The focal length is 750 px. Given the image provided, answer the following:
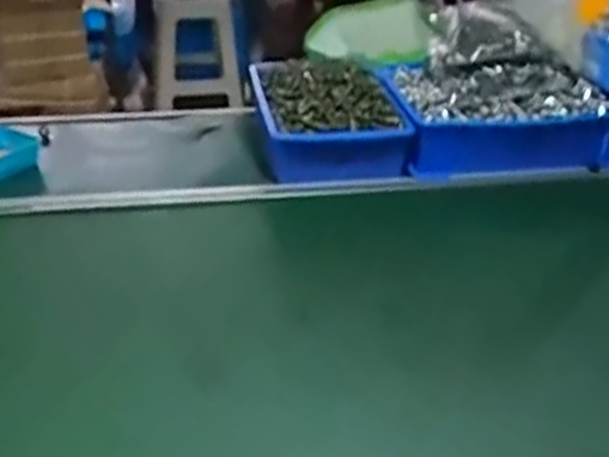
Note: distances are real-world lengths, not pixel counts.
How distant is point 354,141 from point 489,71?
241mm

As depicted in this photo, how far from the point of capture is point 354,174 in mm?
1167

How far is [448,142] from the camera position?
3.957 feet

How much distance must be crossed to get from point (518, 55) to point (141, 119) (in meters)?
0.679

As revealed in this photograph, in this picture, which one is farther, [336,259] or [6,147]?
[336,259]

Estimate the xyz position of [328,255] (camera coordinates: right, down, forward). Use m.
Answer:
(0.045, 0.050, 1.405)

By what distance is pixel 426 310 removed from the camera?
1490mm

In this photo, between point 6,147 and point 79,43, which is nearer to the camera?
point 6,147

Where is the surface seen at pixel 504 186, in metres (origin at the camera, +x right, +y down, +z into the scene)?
(0.320, -0.068, 1.210)

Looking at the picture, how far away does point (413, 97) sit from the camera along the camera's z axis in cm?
128.0

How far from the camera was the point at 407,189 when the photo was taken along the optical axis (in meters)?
1.229

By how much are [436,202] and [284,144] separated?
0.296 m

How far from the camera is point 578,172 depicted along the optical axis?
1.196 m

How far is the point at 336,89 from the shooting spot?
1.171m

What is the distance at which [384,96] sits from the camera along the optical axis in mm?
1170

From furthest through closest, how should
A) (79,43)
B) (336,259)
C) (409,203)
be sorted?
(79,43), (336,259), (409,203)

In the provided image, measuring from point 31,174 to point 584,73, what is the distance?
88.2cm

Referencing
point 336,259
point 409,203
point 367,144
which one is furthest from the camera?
point 336,259

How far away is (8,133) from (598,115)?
93.9cm

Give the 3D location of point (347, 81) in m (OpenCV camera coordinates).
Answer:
(0.069, -0.233, 1.197)

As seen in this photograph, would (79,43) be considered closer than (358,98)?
No

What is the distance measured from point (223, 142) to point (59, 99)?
1719mm

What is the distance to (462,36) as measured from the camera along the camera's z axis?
114.3 cm
